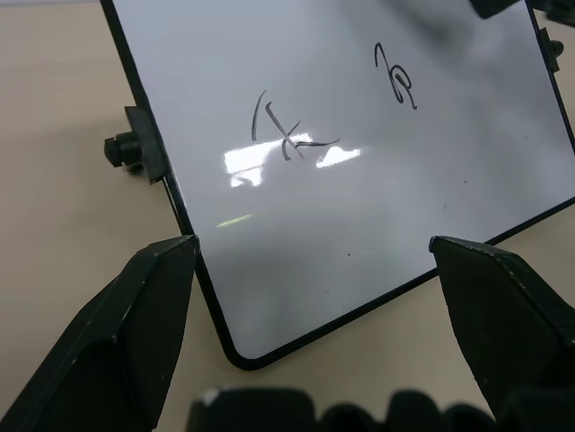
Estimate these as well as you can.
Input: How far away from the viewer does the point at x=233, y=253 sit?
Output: 15.5 centimeters
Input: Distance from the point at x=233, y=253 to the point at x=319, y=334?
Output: 5.4 centimeters
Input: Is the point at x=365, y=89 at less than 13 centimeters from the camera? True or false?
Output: False
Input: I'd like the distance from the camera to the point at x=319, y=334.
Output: 16.1 centimeters
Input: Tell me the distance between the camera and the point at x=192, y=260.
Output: 10.2 centimeters
